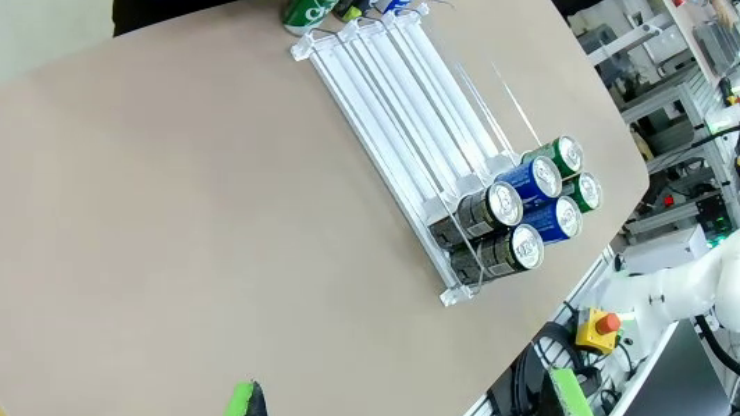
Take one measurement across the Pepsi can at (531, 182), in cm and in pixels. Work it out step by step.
True span ≈ 5.3 cm
Opposite edges: (522, 163), (541, 203)
Span in the image = sqrt((541 - 522)^2 + (203 - 163)^2) = 44 px
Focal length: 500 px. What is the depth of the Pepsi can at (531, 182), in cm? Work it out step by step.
Depth = focal length * true span / span in the image = 500 * 5.3 / 44 = 60.2 cm
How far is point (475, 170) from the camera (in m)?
0.70
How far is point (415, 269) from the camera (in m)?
0.62
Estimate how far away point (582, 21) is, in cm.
301.5
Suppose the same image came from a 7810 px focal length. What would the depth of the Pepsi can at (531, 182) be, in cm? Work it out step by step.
Depth = focal length * true span / span in the image = 7810 * 5.3 / 44 = 940.8 cm
